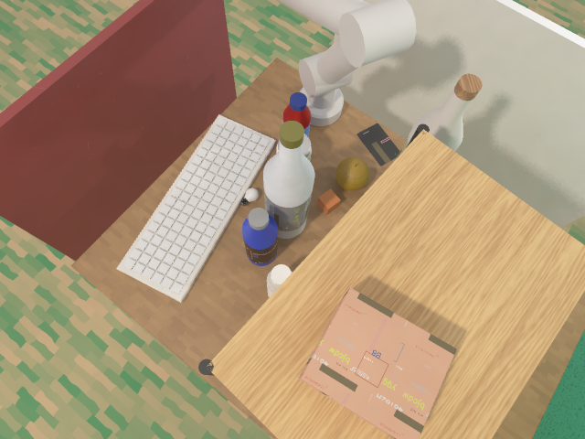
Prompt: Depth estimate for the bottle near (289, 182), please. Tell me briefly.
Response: From the lens, the bottle near (289, 182) is about 58.6cm away.

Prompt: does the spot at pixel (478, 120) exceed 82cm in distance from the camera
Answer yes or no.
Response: yes

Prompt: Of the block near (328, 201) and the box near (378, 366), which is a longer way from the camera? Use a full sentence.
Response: Comparing the block near (328, 201) with the box near (378, 366), the object at greater depth is the block.

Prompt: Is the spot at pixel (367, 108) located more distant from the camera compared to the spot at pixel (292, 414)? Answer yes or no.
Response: yes

